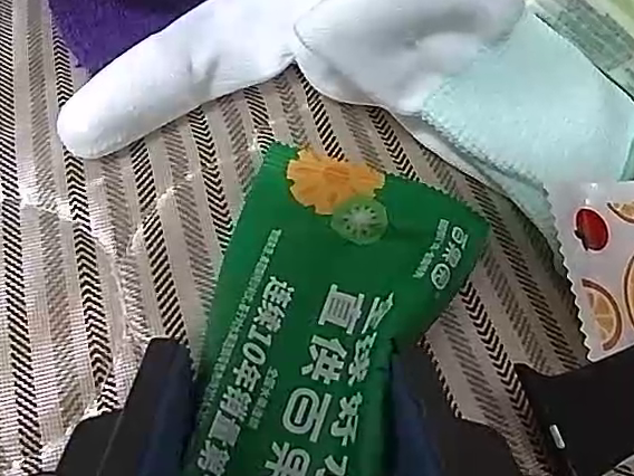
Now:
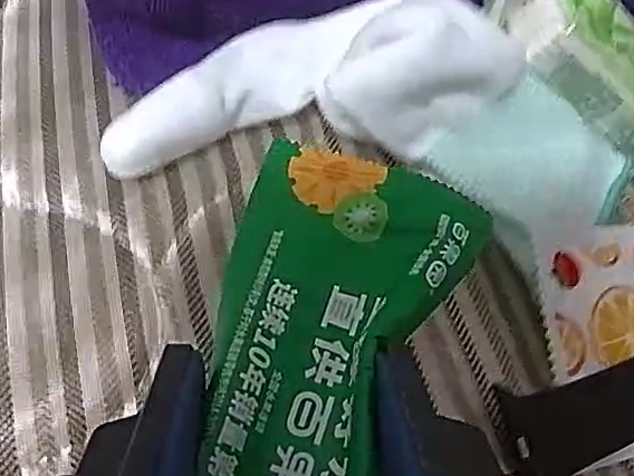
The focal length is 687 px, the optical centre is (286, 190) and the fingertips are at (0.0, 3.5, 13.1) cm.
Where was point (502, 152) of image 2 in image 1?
[508, 102]
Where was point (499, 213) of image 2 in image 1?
[510, 170]
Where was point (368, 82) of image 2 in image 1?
[345, 19]
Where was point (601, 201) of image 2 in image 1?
[624, 156]
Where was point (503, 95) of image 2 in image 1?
[504, 35]
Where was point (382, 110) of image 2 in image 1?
[364, 52]
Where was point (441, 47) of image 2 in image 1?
out of view
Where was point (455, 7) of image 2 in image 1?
out of view
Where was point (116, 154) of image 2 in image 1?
[74, 131]
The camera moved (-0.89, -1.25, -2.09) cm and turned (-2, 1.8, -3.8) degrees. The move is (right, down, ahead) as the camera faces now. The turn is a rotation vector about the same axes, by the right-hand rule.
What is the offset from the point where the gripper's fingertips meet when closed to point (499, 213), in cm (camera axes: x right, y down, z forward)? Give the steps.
Match in image 1: (510, 170)
Lens distortion: small
Corrected for the turn = (510, 170) rotated by (2, -1.8, 3.8) degrees = (488, 160)
Disparity in y = 160 - 213 = -53 px
Pixels from centre = 160 - 190 = -30 px
Depth = (focal length * move down - pixels from centre * move ahead) / disparity = (687 * (-1.25) - (-30) * (-2.09)) / (-53) = (-858.75 - 62.7) / (-53) = -921.45 / (-53) = 17.4 cm
Right of the camera ~ 5.6 cm
Down from the camera ~ 0.6 cm
From the fingertips = (right, down, depth) - fingertips = (5.6, 0.6, 17.4) - (0.0, 3.5, 13.1) = (5.6, -2.9, 4.3) cm
Between the fingers? no
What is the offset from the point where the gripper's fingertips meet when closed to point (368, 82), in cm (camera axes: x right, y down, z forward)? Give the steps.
Match in image 1: (345, 19)
Lens distortion: small
Corrected for the turn = (345, 19) rotated by (2, -1.8, 3.8) degrees = (336, -3)
Disparity in y = -3 - 82 = -85 px
Pixels from centre = -3 - 190 = -193 px
Depth = (focal length * move down - pixels from centre * move ahead) / disparity = (687 * (-1.25) - (-193) * (-2.09)) / (-85) = (-858.75 - 403.37) / (-85) = -1262.12 / (-85) = 14.8 cm
Right of the camera = (x - centre x) * depth / focal length = (368 - 286) * 14.8 / 687 = 1.8 cm
Down from the camera = (y - centre y) * depth / focal length = (82 - 190) * 14.8 / 687 = -2.3 cm
From the fingertips = (right, down, depth) - fingertips = (1.8, -2.3, 14.8) - (0.0, 3.5, 13.1) = (1.8, -5.8, 1.7) cm
Between the fingers? no
